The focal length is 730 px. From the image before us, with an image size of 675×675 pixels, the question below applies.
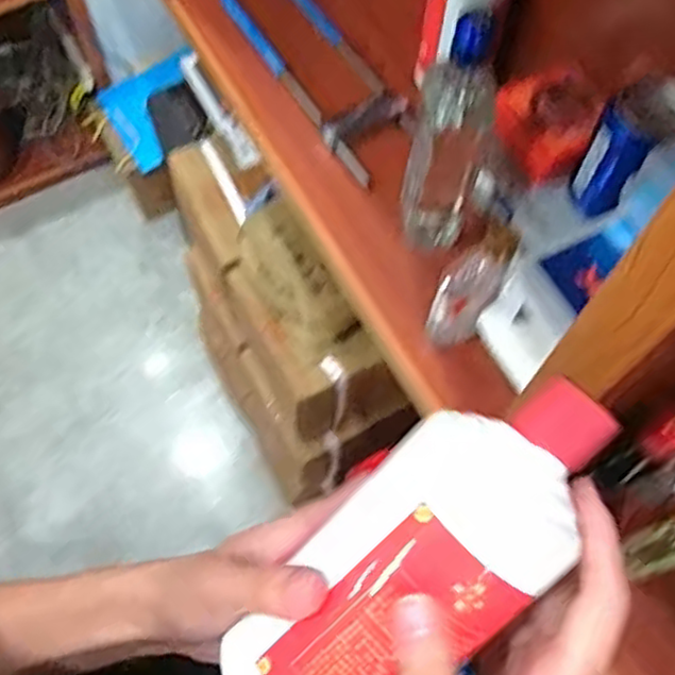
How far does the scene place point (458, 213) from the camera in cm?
67.1

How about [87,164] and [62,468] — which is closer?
[62,468]

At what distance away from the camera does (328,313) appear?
37.86 inches

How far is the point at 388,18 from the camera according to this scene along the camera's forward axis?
0.85m

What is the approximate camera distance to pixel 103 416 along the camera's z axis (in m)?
1.70

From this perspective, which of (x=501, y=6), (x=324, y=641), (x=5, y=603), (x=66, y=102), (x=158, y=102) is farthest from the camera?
(x=66, y=102)

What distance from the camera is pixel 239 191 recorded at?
1096mm

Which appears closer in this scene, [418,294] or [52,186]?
[418,294]

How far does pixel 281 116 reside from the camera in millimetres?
768

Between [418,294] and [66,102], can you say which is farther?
[66,102]

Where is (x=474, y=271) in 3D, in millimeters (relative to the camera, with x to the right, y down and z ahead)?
(107, -52, 583)

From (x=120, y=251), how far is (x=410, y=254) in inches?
52.42

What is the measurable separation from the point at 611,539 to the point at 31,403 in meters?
1.66

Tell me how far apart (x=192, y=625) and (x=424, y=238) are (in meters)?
0.45

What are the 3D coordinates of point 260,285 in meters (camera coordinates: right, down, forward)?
(-0.108, -0.073, 1.004)

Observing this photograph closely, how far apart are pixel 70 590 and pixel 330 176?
0.47m

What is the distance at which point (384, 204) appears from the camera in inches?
27.47

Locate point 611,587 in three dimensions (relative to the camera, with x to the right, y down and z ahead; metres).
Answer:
(0.101, 0.093, 0.283)

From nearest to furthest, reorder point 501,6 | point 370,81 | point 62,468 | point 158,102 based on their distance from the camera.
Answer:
point 501,6 < point 370,81 < point 158,102 < point 62,468

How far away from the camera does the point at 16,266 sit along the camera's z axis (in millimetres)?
1844

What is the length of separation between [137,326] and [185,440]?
0.30 m

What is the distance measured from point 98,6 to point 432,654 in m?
1.68

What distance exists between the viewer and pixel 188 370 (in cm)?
170.6
